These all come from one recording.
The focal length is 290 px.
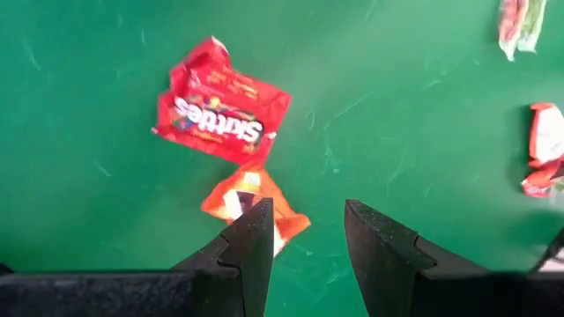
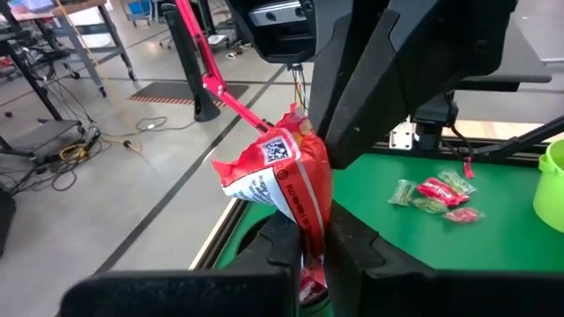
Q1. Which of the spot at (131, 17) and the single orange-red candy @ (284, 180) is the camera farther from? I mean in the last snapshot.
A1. spot at (131, 17)

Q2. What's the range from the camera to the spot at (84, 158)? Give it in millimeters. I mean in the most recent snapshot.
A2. 2527

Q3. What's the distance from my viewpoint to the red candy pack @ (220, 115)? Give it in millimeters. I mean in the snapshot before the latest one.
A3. 186

